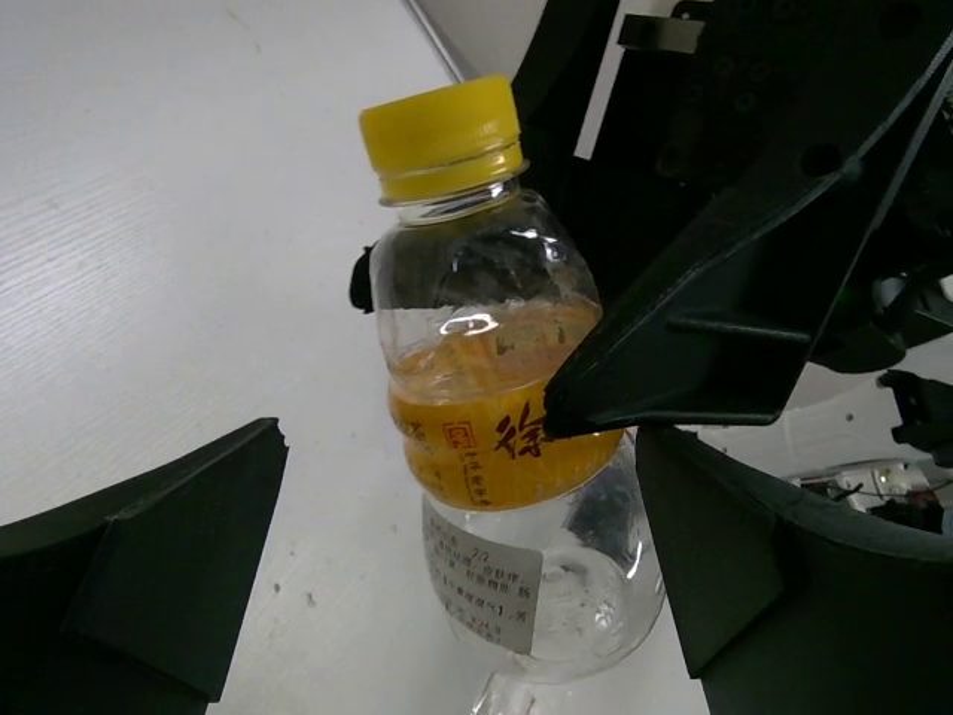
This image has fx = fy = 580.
**In a straight line, how far is the yellow-orange cap located at (x=448, y=140) from the fingertips?**
7.1 cm

